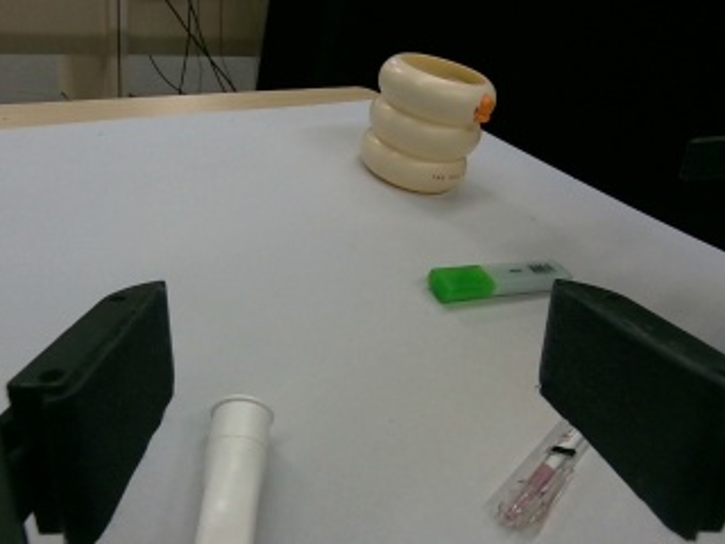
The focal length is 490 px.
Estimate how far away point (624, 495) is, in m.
0.233
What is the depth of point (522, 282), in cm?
34.1
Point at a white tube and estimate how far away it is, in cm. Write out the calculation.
Location: (236, 445)
Endpoints: (204, 467), (264, 475)
Span in the image = sqrt((264 - 204)^2 + (475 - 467)^2) = 61 px
Physical span: about 2.2 cm
Distance = focal length * physical span / span in the image = 490 * 2.2 / 61 = 17.7 cm
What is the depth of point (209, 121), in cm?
47.8
